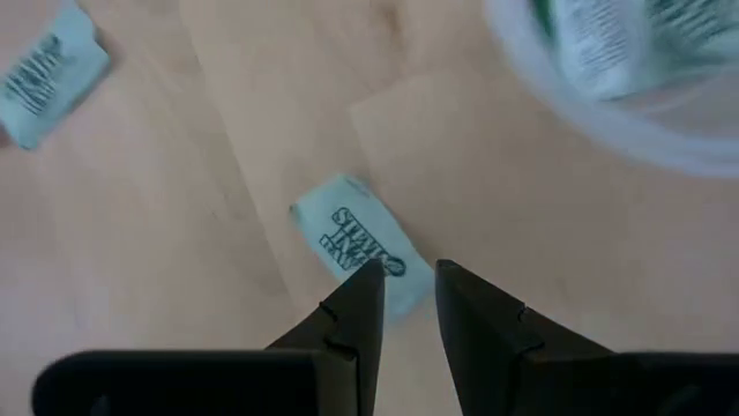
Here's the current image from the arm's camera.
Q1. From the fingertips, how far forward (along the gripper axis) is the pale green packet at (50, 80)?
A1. Roughly 6.8 cm.

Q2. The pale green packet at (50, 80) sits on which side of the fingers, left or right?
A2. Left, as far as I can tell.

